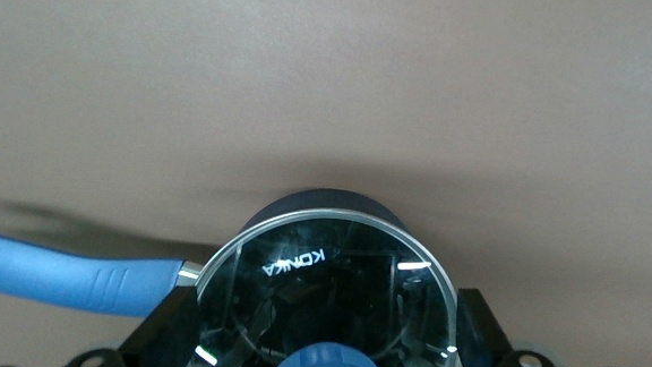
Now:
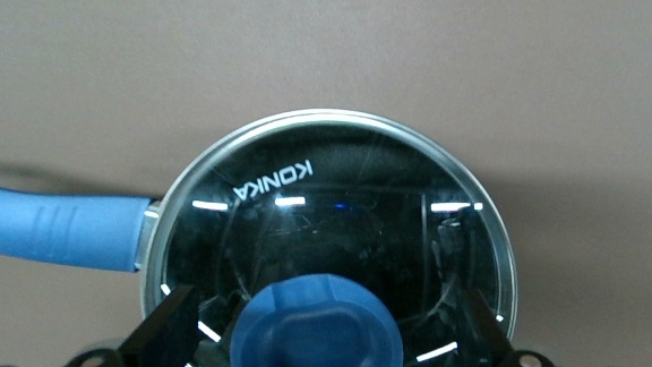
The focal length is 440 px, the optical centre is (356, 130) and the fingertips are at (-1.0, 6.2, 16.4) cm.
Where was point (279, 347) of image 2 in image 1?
out of view
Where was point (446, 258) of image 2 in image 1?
[407, 308]
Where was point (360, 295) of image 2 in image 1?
[359, 358]
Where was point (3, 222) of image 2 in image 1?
[69, 283]
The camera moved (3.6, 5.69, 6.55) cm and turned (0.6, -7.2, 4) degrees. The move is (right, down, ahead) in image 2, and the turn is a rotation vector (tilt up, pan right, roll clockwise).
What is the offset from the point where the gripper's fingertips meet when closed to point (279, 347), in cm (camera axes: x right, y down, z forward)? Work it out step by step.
In image 1: out of view, so can't triangulate
Depth ~ 15.2 cm
Right of the camera = (x - centre x) * depth / focal length = (279 - 356) * 15.2 / 440 = -2.7 cm
Down from the camera = (y - centre y) * depth / focal length = (347 - 130) * 15.2 / 440 = 7.5 cm
From the fingertips = (right, down, depth) - fingertips = (-2.7, 7.5, 15.2) - (-1.0, 6.2, 16.4) = (-1.7, 1.3, -1.2) cm
Would closing now pinch that exact spot? maybe
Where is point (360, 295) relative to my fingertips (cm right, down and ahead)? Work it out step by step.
In image 1: (359, 358)
Lens distortion: small
Corrected for the turn = (359, 358) rotated by (-0.6, 7.2, -4) degrees = (431, 364)
Shift in x = 431 - 360 = 71 px
Pixels from centre = 431 - 356 = 75 px
Depth = (focal length * move right - pixels from centre * move ahead) / shift = (440 * 3.6 - 75 * 6.55) / 71 = (1584 - 491.25) / 71 = 1092.75 / 71 = 15.4 cm
Right of the camera = (x - centre x) * depth / focal length = (360 - 356) * 15.4 / 440 = 0.1 cm
Down from the camera = (y - centre y) * depth / focal length = (295 - 130) * 15.4 / 440 = 5.8 cm
From the fingertips = (right, down, depth) - fingertips = (0.1, 5.8, 15.4) - (-1.0, 6.2, 16.4) = (1.1, -0.4, -1.0) cm
Would closing now pinch that exact spot? yes
